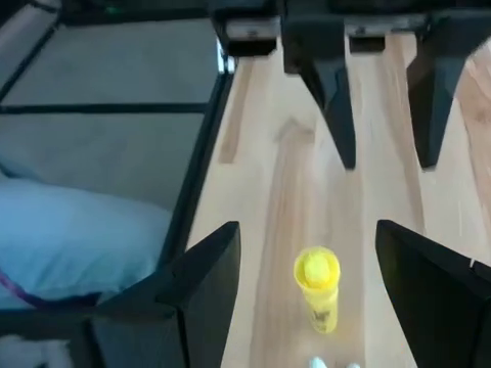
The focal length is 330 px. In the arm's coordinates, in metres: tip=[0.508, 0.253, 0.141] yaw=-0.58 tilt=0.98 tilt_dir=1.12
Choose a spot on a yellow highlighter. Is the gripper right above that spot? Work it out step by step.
Yellow highlighter: pixel (318, 291)
Going straight down, the gripper lands at: (322, 264)
Gap right in the image ≈ -0.003 m
Gap up in the image ≈ -0.008 m
Image right, in the arm's axes = (cos(yaw), sin(yaw)) = (cos(-0.58), sin(-0.58)) = (0.836, -0.548)
Image up, in the arm's axes = (-sin(yaw), cos(yaw)) = (0.548, 0.836)
Move = gap right × image right + gap up × image up = -0.003 × (0.836, -0.548) + (-0.008) × (0.548, 0.836) = (-0.007, -0.005) m
Goal = tip + move = (0.508, 0.253) + (-0.007, -0.005) = (0.501, 0.248) m
Distance to move = √((-0.007)² + (-0.005)²) = 0.009 m
Lined up (within 0.02 m)? 0.009 < 0.02, so yes
